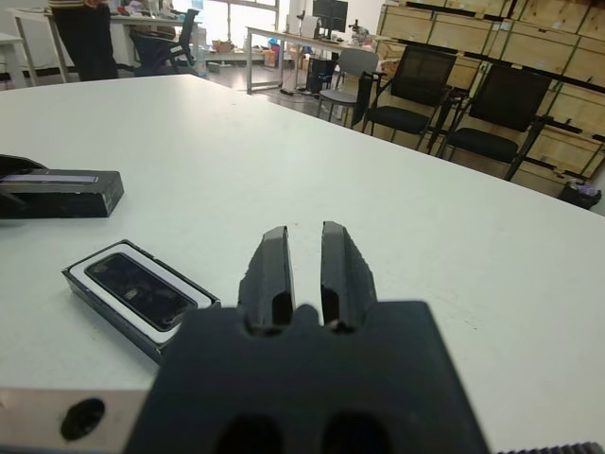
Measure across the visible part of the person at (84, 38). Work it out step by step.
Real size ≈ 28.8 cm
Endpoints: (62, 42), (111, 35)
Size in pixels = √((111 − 62)² + (42 − 35)²) = 49 px
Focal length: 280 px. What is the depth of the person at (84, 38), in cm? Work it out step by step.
Depth = focal length × real size ÷ size in pixels = 280 × 28.8 ÷ 49 = 164.6 cm
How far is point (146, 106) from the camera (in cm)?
54.8
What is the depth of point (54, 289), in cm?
20.8
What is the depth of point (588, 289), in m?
0.30
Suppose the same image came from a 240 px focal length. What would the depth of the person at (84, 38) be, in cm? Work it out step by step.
Depth = focal length × real size ÷ size in pixels = 240 × 28.8 ÷ 49 = 141.1 cm
